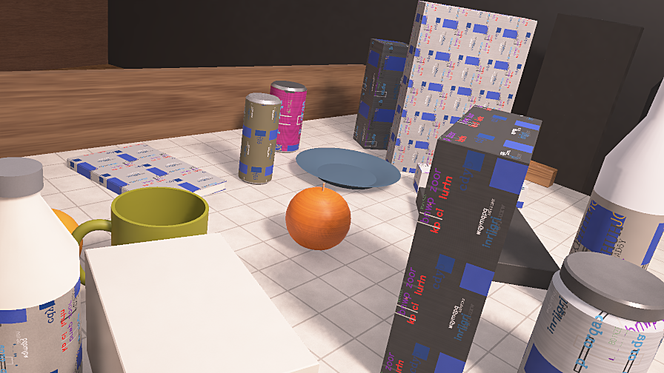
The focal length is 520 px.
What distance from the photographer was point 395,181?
0.863 m

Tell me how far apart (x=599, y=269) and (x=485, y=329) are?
0.528ft

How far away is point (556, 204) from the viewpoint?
3.098 feet

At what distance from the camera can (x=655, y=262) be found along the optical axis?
78.0 cm

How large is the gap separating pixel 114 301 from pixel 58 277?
0.142ft

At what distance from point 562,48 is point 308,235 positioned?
6.598ft

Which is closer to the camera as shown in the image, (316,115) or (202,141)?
(202,141)

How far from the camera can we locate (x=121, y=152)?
809 mm

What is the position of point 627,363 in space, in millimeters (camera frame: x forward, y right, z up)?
(397, 224, -134)

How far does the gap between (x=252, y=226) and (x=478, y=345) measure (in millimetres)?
316

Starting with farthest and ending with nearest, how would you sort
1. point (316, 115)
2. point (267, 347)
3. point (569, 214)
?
1. point (316, 115)
2. point (569, 214)
3. point (267, 347)

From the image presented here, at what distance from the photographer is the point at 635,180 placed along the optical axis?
514 millimetres

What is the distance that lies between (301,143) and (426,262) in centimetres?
66.3

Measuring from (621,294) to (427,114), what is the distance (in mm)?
584

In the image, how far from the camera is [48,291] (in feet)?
1.021

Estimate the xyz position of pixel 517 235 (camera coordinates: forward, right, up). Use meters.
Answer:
(0.721, 0.256, -0.068)

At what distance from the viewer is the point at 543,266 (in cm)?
64.9

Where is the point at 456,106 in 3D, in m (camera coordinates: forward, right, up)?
(0.934, 0.223, 0.143)

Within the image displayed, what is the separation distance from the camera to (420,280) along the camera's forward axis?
1.355 ft

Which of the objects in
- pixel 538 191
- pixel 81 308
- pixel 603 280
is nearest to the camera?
pixel 603 280

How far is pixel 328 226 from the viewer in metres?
0.612

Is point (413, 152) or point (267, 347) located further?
point (413, 152)
